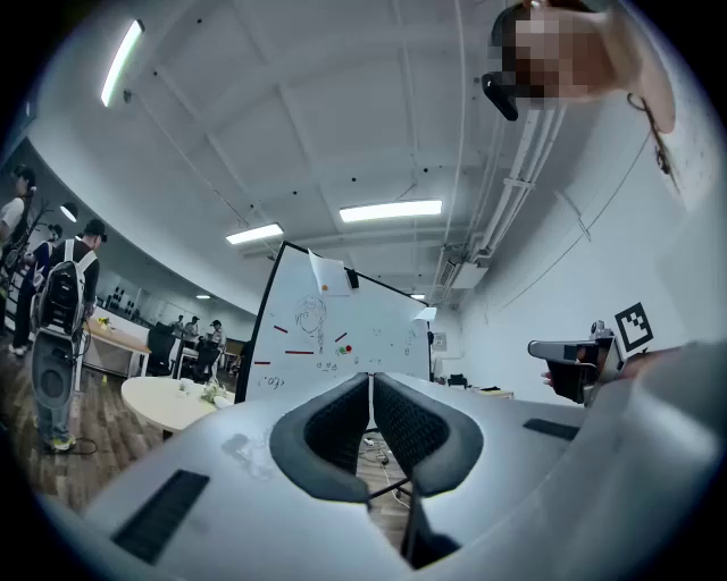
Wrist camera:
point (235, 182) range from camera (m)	2.25
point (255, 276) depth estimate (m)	4.09
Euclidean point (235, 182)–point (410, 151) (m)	2.87
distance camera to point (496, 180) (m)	1.90
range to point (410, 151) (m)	1.86
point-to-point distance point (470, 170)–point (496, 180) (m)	0.45
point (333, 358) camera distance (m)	0.79
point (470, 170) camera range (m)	1.92
